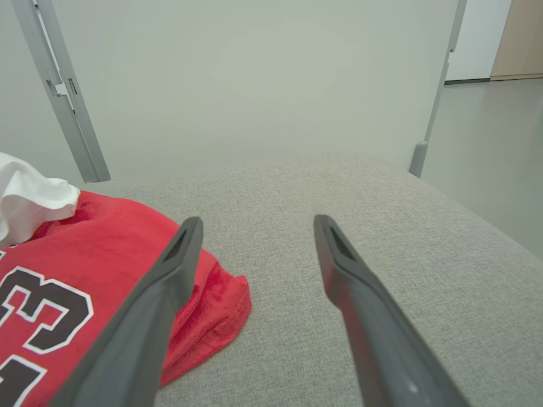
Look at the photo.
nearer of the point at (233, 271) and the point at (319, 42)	the point at (233, 271)
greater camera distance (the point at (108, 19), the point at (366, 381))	the point at (108, 19)
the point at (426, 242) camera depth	12.1 inches
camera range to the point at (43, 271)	7.3 inches
